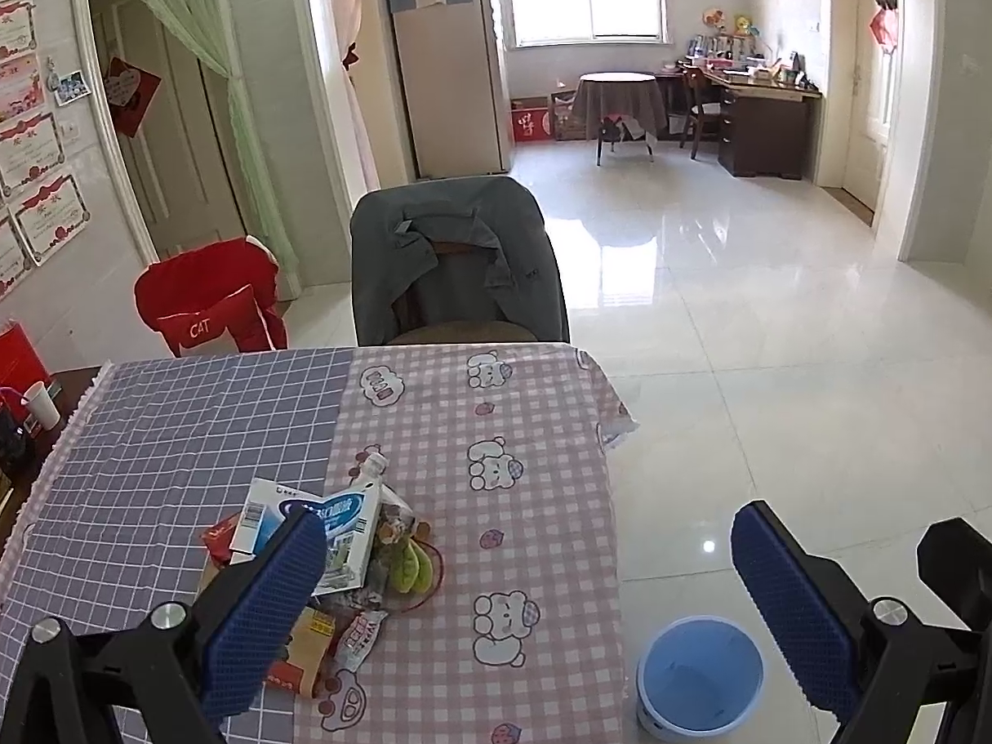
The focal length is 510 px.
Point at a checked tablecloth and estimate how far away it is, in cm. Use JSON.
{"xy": [509, 680], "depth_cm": 38.3}
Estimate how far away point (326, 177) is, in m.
2.15
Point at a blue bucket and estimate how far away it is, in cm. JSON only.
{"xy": [697, 676], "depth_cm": 89.5}
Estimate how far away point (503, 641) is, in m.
0.41
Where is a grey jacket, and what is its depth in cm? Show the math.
Pixel: (456, 264)
Edges: (350, 262), (556, 258)
Apparent size = sqrt((556 - 350)^2 + (262 - 258)^2) = 206 px
Actual size: about 53.3 cm
Depth = focal length * actual size / apparent size = 510 * 53.3 / 206 = 132.0 cm
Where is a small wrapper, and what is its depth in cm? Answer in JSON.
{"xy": [362, 631], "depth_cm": 41.8}
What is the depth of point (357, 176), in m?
2.32
